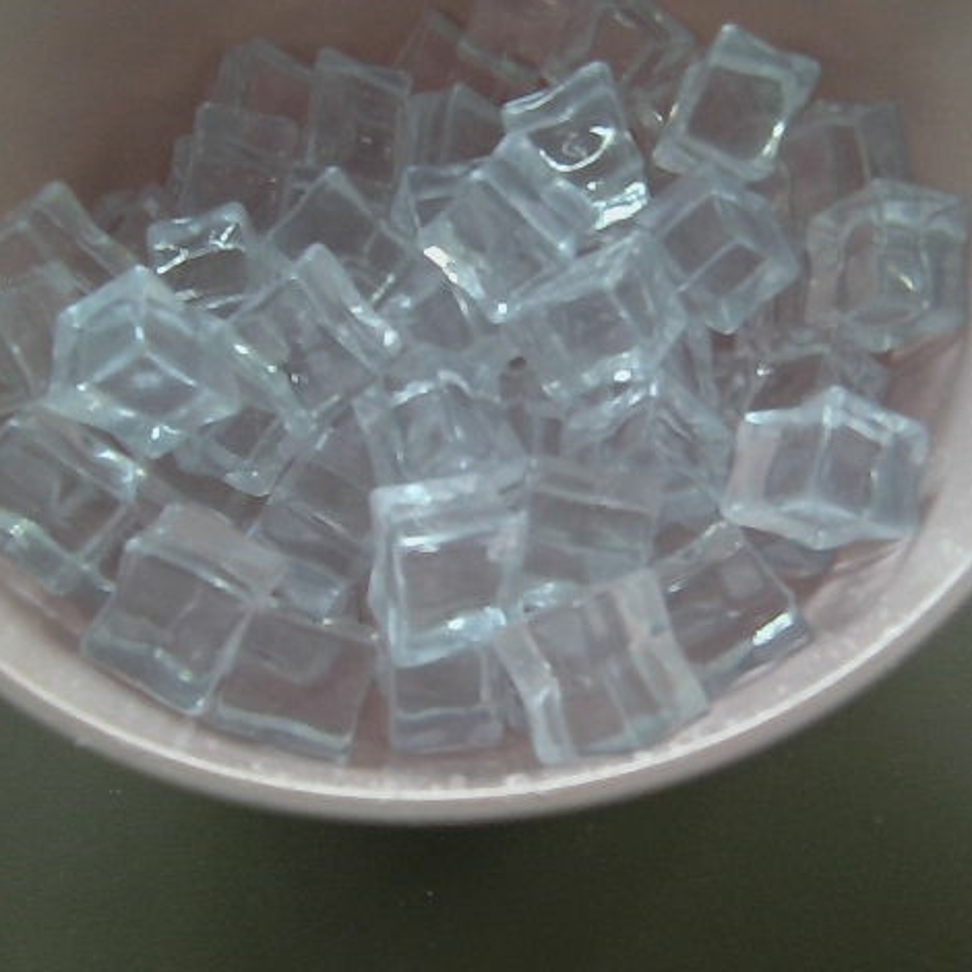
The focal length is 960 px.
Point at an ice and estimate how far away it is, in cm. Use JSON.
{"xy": [602, 677], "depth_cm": 15.3}
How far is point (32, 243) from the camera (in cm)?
17.9
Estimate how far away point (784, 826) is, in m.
0.201
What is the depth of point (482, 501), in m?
0.166
